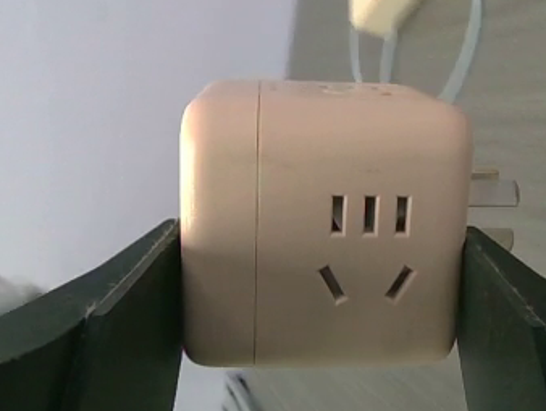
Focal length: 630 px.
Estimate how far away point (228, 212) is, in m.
0.119
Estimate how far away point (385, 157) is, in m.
0.120
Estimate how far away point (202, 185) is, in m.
0.119
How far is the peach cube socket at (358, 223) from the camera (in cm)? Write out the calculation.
True size ≈ 5.6 cm
Opposite edges: (181, 223), (466, 223)
Size in the image = 466 − 181 = 285 px
Distance = focal length × true size ÷ size in the image = 630 × 5.6 ÷ 285 = 12.4 cm
